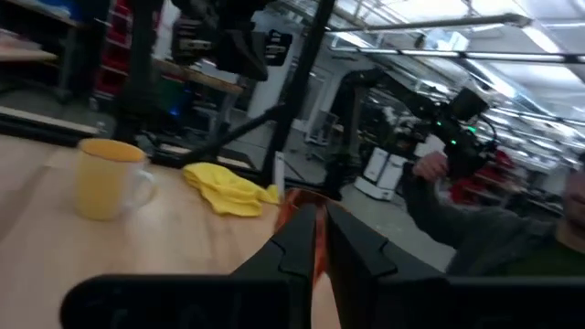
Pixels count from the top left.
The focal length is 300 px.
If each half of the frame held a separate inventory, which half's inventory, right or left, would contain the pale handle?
left
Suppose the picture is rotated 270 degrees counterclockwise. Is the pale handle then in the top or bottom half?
top
